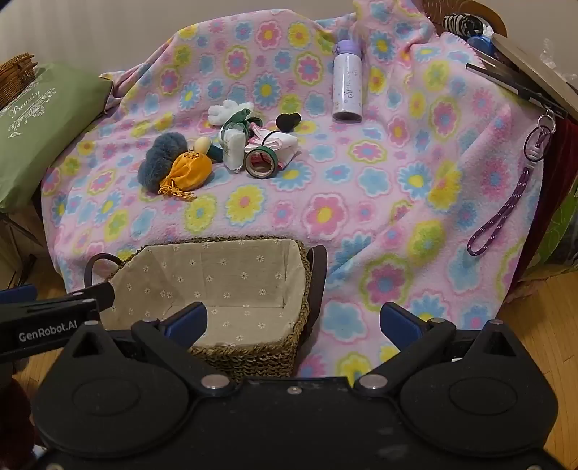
### distance camera the spot at pixel [406, 424]
[cm] Answer in JSON.
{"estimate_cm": 4.1}

### The spot at pixel [261, 66] is how far from the camera? [cm] Answer in JSON.
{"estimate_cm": 50.6}

### Work out how far the spot at pixel [406, 424] is from the spot at pixel [318, 95]. [cm] Answer in JSON.
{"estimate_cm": 60.4}

### Determine the distance from the spot at pixel [238, 203] to the spot at pixel [261, 66]. [cm] Answer in JSON.
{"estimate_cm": 36.3}

### Is the spot at pixel [300, 33] farther from the camera than the spot at pixel [238, 203], or is it the other way around? Answer in JSON.
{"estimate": "spot at pixel [300, 33]"}

### what is distance of the spot at pixel [318, 95] to the camera
[cm] Answer in JSON.
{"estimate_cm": 53.1}

### How far apart, point to point, are the spot at pixel [300, 33] and the spot at pixel [244, 13]? [cm] Answer in JSON.
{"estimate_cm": 14.2}

### Distance of the spot at pixel [244, 13] from the lens? [cm] Answer in JSON.
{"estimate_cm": 44.9}

